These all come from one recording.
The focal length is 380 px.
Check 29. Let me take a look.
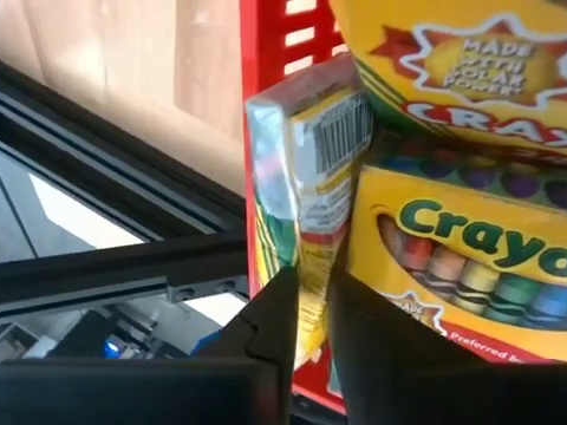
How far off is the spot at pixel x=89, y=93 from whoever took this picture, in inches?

8 in

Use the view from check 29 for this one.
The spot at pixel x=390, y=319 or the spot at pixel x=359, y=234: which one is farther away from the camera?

the spot at pixel x=359, y=234

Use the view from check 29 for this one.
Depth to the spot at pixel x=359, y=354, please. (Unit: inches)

3 in

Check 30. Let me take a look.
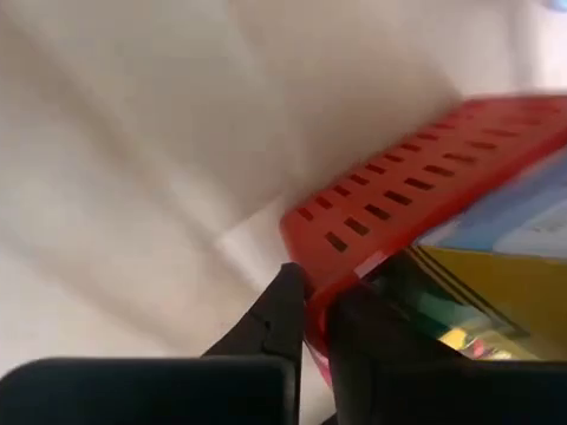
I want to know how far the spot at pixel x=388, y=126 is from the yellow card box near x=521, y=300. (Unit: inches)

3 in

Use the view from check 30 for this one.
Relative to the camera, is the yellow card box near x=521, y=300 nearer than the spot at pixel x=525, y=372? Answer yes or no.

no

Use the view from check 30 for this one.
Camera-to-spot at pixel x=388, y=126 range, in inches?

5 in

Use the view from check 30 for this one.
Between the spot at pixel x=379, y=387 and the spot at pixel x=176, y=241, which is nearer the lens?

the spot at pixel x=379, y=387

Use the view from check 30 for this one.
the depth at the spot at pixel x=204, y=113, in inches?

4 in

